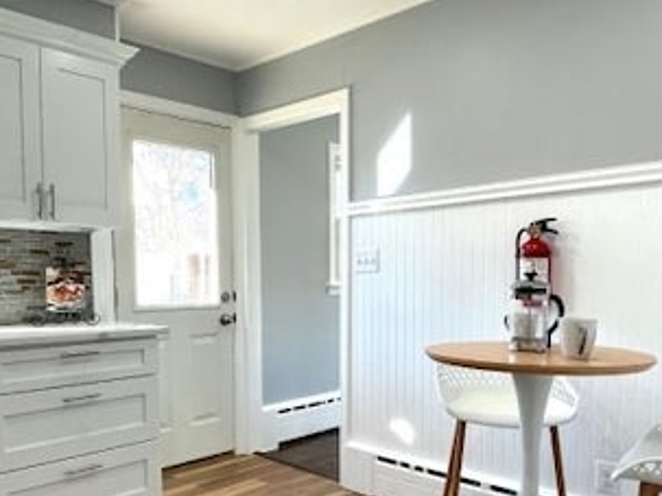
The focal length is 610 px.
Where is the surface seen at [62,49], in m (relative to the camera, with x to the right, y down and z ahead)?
(-1.19, -0.85, 2.72)

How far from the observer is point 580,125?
8.05 ft

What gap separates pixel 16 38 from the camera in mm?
2576

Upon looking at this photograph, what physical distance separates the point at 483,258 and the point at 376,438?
42.5 inches

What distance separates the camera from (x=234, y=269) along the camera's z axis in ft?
12.4

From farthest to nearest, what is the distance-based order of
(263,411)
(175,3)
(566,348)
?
(263,411)
(175,3)
(566,348)

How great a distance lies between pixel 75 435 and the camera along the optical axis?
2.32 m

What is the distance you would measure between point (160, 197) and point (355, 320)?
133cm

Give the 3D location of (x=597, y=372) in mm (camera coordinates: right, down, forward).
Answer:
(630, 306, 1464)

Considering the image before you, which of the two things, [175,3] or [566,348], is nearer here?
[566,348]

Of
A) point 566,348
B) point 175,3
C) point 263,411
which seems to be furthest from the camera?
point 263,411

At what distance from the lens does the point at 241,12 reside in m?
3.13

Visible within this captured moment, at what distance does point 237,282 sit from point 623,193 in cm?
223

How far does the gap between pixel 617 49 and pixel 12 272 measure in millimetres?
2690

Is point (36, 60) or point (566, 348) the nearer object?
point (566, 348)

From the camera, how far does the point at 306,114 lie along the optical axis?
3.47 meters

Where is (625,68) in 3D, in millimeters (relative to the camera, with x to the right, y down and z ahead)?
(1044, -619, 2359)

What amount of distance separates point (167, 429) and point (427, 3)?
2590 mm

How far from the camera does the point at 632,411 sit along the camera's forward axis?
7.37 feet

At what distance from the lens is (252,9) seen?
10.2 feet

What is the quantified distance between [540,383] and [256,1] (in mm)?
2232

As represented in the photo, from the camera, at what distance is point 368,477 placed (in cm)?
301
